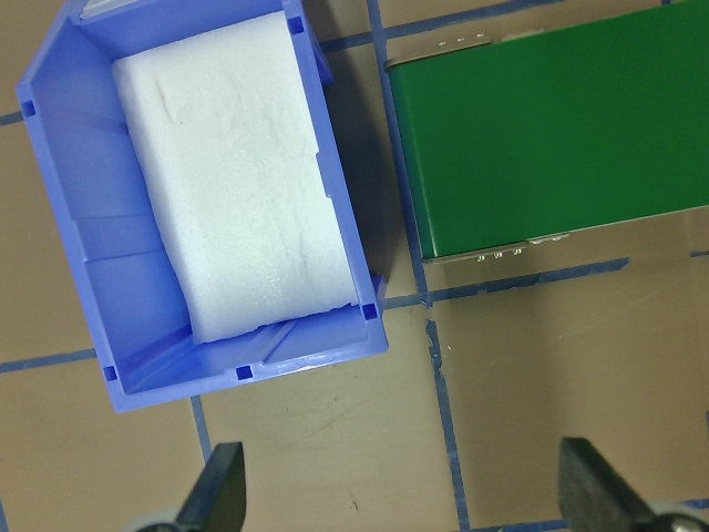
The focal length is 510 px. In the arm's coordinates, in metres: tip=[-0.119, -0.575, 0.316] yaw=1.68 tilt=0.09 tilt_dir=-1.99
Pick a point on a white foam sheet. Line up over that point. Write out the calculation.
White foam sheet: at (215, 105)
Where the gripper would land: (399, 304)
Error right in the image ~ -0.154 m
Error up in the image ~ 0.179 m
Image right, in the arm's axes = (cos(yaw), sin(yaw)) = (cos(1.68), sin(1.68)) = (-0.109, 0.994)
Image up, in the arm's axes = (-sin(yaw), cos(yaw)) = (-0.994, -0.109)
Move = error right * image right + error up * image up = -0.154 * (-0.109, 0.994) + 0.179 * (-0.994, -0.109) = (-0.161, -0.173) m
Target = tip + move = (-0.119, -0.575) + (-0.161, -0.173) = (-0.280, -0.748) m
Length of the move = sqrt((-0.161)**2 + (-0.173)**2) = 0.236 m
Lined up already (within 0.02 m)? 0.236 >= 0.02, so no
